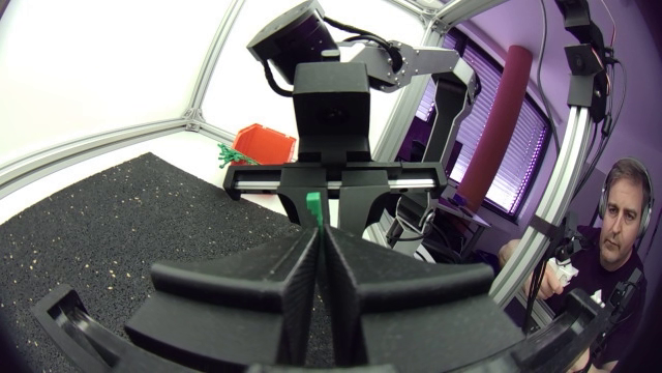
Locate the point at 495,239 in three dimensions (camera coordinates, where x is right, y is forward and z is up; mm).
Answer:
(2706, 2780, -1095)

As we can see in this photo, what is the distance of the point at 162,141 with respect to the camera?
0.583m

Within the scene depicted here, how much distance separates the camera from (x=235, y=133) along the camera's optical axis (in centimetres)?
83.9

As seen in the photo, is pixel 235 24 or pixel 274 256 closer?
pixel 274 256

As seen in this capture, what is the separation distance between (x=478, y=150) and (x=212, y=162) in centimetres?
234.7

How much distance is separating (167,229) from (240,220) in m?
0.143

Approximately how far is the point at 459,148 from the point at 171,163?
6.828ft

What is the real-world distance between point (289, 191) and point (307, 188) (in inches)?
0.46

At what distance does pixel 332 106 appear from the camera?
0.128 metres

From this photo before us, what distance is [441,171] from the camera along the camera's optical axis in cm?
15.7

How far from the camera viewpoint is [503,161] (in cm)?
257.4

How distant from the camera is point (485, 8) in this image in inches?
17.57

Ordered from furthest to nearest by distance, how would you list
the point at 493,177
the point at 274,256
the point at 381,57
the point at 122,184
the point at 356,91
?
the point at 493,177 > the point at 122,184 > the point at 381,57 > the point at 356,91 > the point at 274,256

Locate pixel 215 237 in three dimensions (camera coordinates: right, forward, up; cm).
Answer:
(-16.3, 32.5, -10.6)

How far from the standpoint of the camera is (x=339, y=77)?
0.400ft

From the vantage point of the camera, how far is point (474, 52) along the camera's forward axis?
2225 mm

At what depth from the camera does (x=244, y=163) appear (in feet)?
1.592

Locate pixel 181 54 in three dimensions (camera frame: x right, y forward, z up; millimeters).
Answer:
(-443, 582, 363)

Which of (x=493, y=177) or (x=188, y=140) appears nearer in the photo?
(x=188, y=140)

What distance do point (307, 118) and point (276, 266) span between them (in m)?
0.101

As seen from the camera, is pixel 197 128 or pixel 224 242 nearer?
pixel 224 242

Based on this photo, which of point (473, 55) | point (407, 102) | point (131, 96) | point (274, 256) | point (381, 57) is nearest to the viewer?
point (274, 256)

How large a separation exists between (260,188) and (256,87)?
72.4 centimetres
